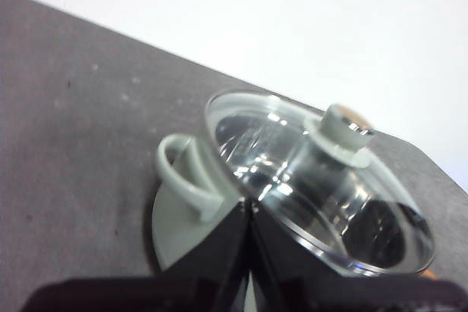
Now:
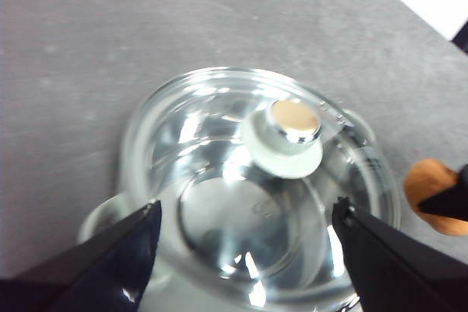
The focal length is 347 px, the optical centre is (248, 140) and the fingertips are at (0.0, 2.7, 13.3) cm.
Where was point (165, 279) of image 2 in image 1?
[220, 199]
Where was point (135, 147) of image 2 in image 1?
[213, 114]
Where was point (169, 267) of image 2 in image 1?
[229, 189]
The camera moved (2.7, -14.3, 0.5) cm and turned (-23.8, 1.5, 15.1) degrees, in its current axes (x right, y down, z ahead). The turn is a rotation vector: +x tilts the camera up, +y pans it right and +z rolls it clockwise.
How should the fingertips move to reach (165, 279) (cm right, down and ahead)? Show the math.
Same point in image 1: (220, 199)
Lens distortion: small
Without the rotation = (220, 199) rotated by (23.8, -1.5, -15.1) degrees = (208, 61)
Shift in y = 61 - 279 = -218 px
Pixels from centre = 61 - 140 = -79 px
Depth = (focal length * move down - pixels from centre * move ahead) / shift = (347 * (-14.3) - (-79) * 0.5) / (-218) = (-4962.1 - (-39.5)) / (-218) = -4922.6 / (-218) = 22.6 cm
Right of the camera = (x - centre x) * depth / focal length = (165 - 248) * 22.6 / 347 = -5.4 cm
Down from the camera = (y - centre y) * depth / focal length = (279 - 140) * 22.6 / 347 = 9.1 cm
Offset = (right, down, depth) - fingertips = (-5.4, 9.1, 22.6) - (0.0, 2.7, 13.3) = (-5.4, 6.4, 9.3) cm
Is that point where the fingertips would close? no
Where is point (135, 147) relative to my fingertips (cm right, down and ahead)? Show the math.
Same point in image 1: (213, 114)
Lens distortion: small
Without the rotation = (213, 114) rotated by (23.8, -1.5, -15.1) degrees = (172, -30)
Shift in y = -30 - 147 = -177 px
Pixels from centre = -30 - 140 = -170 px
Depth = (focal length * move down - pixels from centre * move ahead) / shift = (347 * (-14.3) - (-170) * 0.5) / (-177) = (-4962.1 - (-85)) / (-177) = -4877.1 / (-177) = 27.6 cm
Right of the camera = (x - centre x) * depth / focal length = (135 - 248) * 27.6 / 347 = -9.0 cm
Down from the camera = (y - centre y) * depth / focal length = (147 - 140) * 27.6 / 347 = 0.6 cm
Offset = (right, down, depth) - fingertips = (-9.0, 0.6, 27.6) - (0.0, 2.7, 13.3) = (-9.0, -2.1, 14.3) cm
Is that point where the fingertips would close? no
